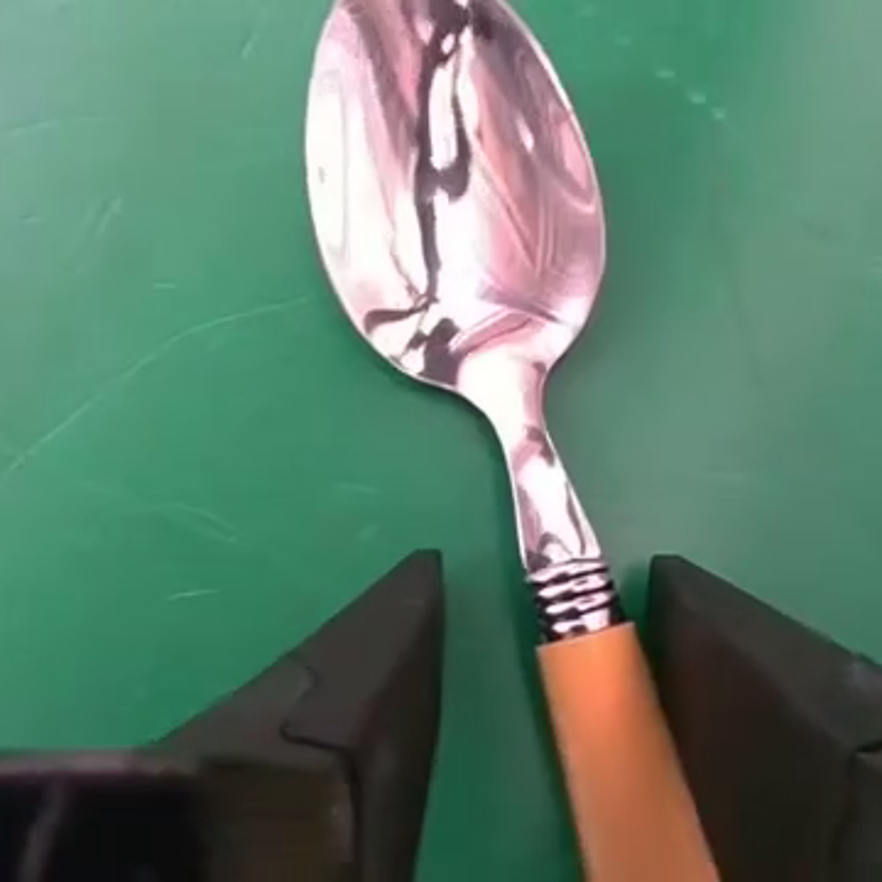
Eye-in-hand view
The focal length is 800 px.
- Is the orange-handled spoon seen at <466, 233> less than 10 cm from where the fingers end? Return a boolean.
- true
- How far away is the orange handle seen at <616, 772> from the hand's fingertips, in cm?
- 2.7 cm
